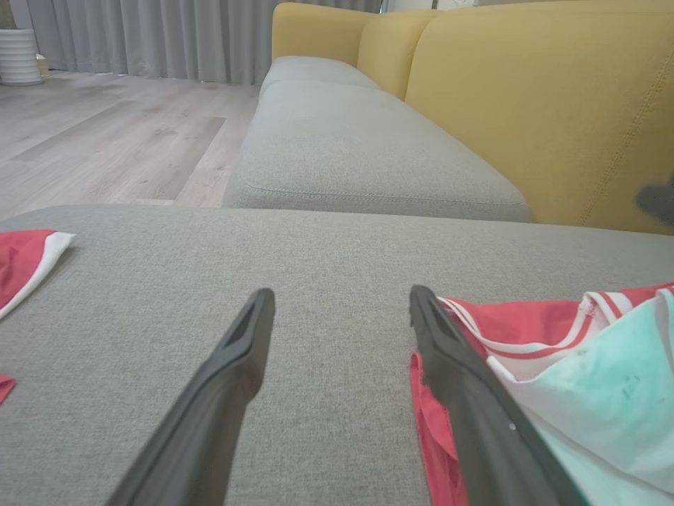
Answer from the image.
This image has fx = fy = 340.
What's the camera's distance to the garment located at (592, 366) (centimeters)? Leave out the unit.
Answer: 15.9
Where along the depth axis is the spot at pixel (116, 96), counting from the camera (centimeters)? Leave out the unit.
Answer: 243.3
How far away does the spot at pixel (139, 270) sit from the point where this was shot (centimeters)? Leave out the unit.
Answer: 27.8
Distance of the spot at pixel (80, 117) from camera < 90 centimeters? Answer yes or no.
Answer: No.
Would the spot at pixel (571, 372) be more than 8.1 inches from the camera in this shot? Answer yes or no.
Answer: No.
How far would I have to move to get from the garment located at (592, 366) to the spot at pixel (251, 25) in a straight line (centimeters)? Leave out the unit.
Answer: 379.6
